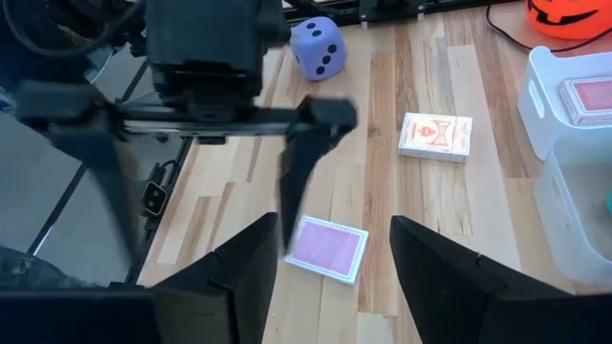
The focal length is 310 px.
(1) How much more must the gripper move forward for its fingers to be level with the pink-backed card pack in cm? Number only.
Solution: 23.6
(2) In camera terms, does the TCP go up or down to point at the pink-backed card pack?
Solution: down
